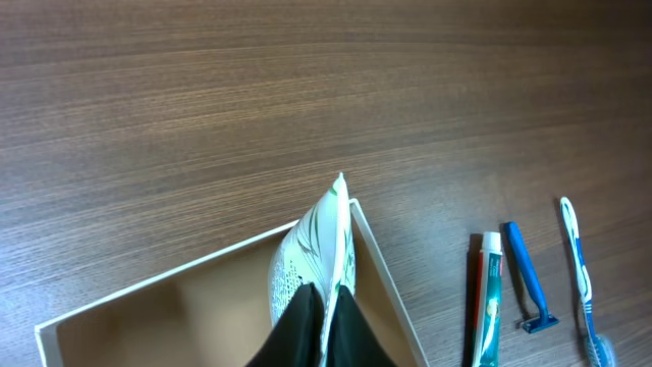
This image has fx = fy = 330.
Of pixel x=178, y=237 and pixel x=560, y=231, which sits deeper in the scene?
Pixel x=560, y=231
How far from pixel x=560, y=231 is pixel x=155, y=188?
Around 17.3 in
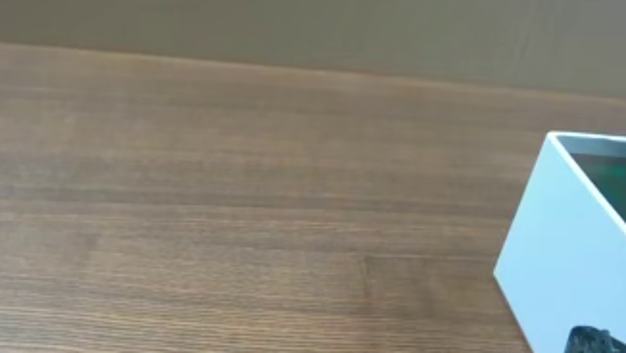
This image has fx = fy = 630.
Of pixel x=498, y=323 and pixel x=223, y=73, which sits deeper in the scene?
Pixel x=223, y=73
How far from pixel x=540, y=121 is pixel x=221, y=23?
Around 12.4 in
